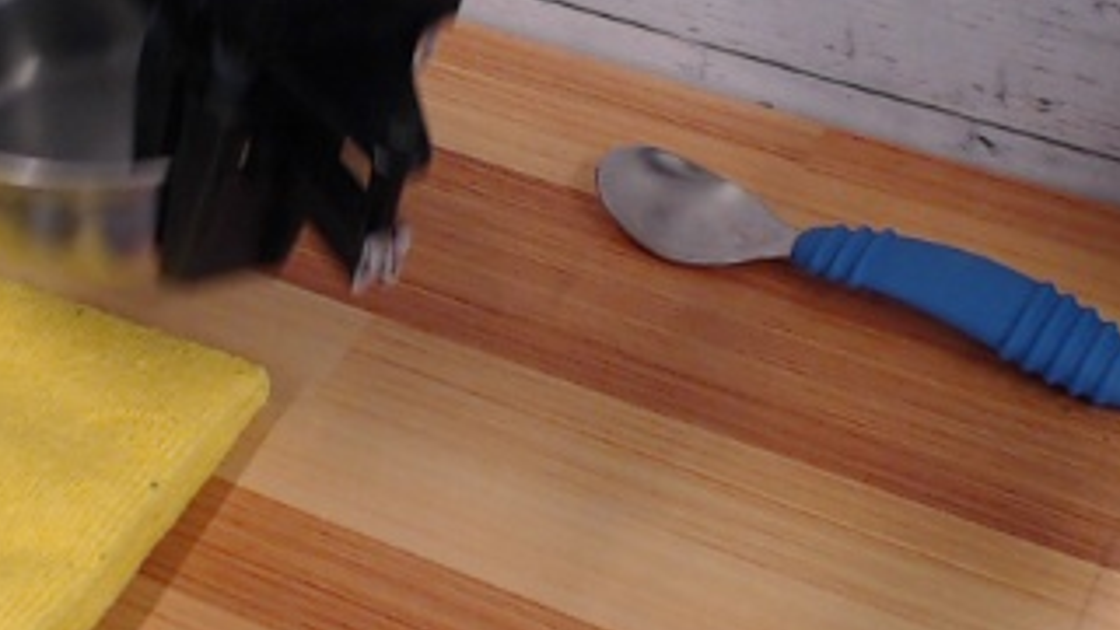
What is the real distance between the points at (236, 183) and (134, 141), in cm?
3.6
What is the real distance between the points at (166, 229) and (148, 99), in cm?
3.3
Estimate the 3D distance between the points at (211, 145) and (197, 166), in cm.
0.8
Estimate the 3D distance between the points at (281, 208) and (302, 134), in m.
0.03
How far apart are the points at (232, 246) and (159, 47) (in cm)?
4.4
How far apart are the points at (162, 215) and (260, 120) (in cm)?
5.1
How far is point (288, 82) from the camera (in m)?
0.38
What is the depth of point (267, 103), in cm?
38.9
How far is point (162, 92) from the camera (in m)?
0.41
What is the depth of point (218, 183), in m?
0.40
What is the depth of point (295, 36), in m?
0.38
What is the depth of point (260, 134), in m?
0.39
